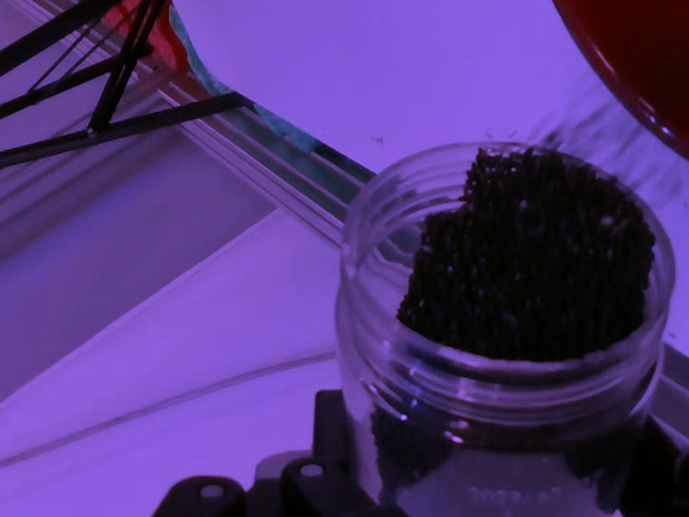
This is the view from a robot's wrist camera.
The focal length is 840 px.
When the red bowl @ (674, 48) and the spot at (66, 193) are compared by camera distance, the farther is the spot at (66, 193).
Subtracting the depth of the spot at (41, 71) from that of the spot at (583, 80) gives -99.4 cm.
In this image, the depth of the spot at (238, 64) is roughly 71.8 cm.
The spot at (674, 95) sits 26.3 cm from the camera.
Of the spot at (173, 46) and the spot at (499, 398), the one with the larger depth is the spot at (173, 46).
